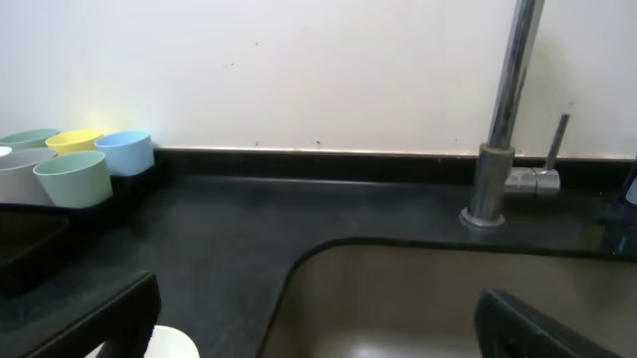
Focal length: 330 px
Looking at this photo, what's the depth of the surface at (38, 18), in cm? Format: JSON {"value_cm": 48.9}
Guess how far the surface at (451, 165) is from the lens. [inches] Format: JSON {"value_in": 19.0}
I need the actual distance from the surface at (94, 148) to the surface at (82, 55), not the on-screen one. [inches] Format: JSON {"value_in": 5.9}
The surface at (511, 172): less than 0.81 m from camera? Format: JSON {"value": true}
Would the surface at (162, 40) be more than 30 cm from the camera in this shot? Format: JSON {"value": true}
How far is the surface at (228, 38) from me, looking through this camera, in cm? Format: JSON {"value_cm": 46.4}
